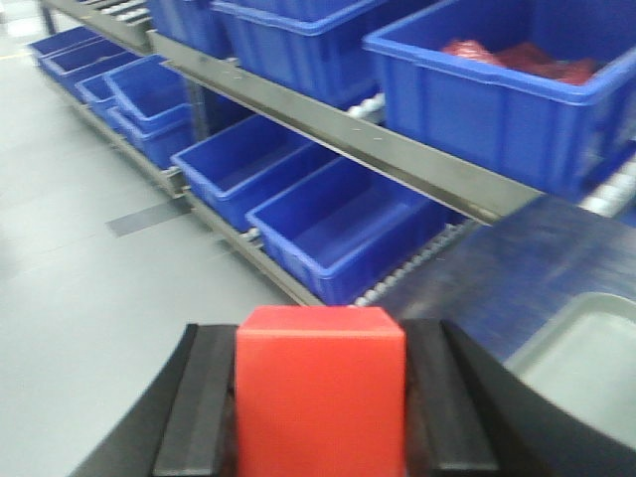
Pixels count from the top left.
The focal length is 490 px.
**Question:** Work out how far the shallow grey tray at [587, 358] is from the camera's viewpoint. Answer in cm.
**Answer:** 43.6 centimetres

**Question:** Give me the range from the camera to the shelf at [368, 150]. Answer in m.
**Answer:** 0.946 metres

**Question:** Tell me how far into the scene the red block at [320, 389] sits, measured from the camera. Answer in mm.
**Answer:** 94 millimetres

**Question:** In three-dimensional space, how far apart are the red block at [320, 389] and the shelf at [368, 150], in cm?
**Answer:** 87.3 centimetres

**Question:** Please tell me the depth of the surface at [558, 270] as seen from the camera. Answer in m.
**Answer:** 0.531 metres

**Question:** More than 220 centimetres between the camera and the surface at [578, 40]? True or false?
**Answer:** false

